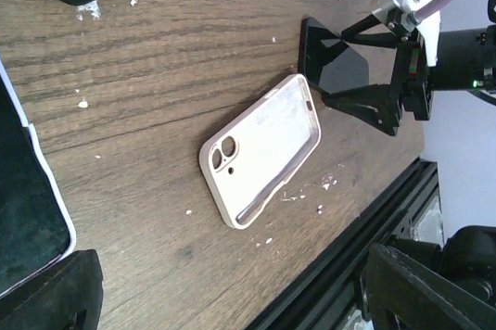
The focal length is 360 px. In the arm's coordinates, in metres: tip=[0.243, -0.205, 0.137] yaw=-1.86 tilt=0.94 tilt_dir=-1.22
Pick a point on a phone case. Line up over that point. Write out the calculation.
Phone case: at (256, 155)
Where the gripper would land: (54, 222)
Gap right in the picture ≈ 0.165 m
Gap up in the picture ≈ 0.034 m
Picture right, in the arm's axes = (cos(yaw), sin(yaw)) = (cos(-1.86), sin(-1.86)) = (-0.285, -0.958)
Picture up, in the arm's axes = (-sin(yaw), cos(yaw)) = (0.958, -0.285)
Move = gap right × picture right + gap up × picture up = 0.165 × (-0.285, -0.958) + 0.034 × (0.958, -0.285) = (-0.014, -0.168) m
Goal = tip + move = (0.243, -0.205) + (-0.014, -0.168) = (0.229, -0.373) m
Length of the move = √((-0.014)² + (-0.168)²) = 0.169 m
Lined up already (within 0.02 m)? 0.169 ≥ 0.02, so no
